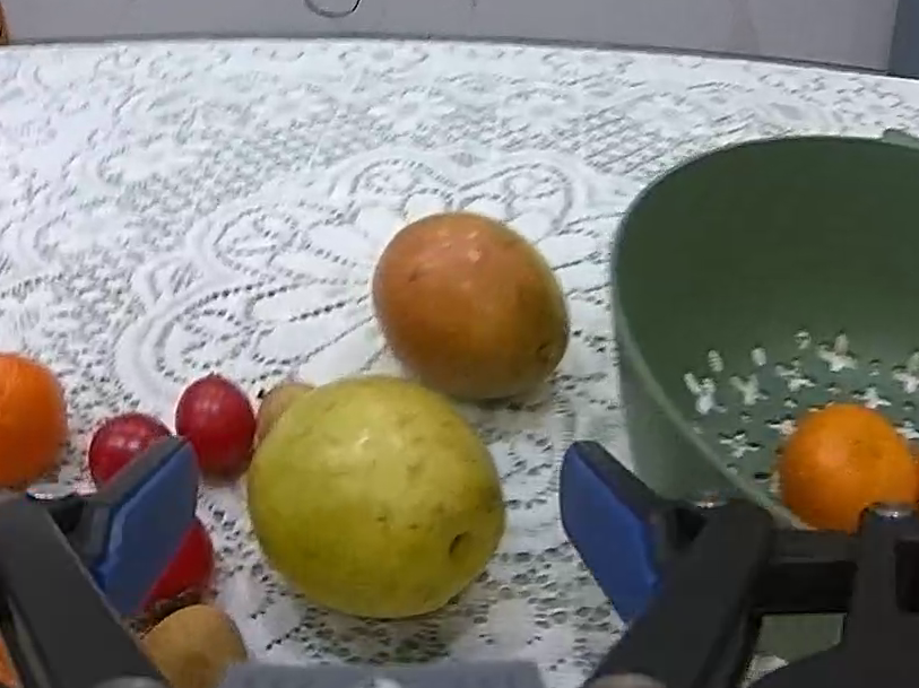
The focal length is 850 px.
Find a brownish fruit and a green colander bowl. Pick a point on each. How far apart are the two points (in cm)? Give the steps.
Brownish fruit: at (471, 306), depth ≈ 26.4 cm
Green colander bowl: at (786, 276), depth ≈ 28.6 cm
Gap in the image plane ≈ 12.0 cm
Depth gap = 28.6 − 26.4 = 2.2 cm
Straight-line distance = √(gap in the image plane² + depth gap²) = √(12.0² + 2.2²) = 12.2 cm
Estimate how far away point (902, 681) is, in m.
0.052
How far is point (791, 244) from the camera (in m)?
0.281
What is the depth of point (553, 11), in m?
1.677
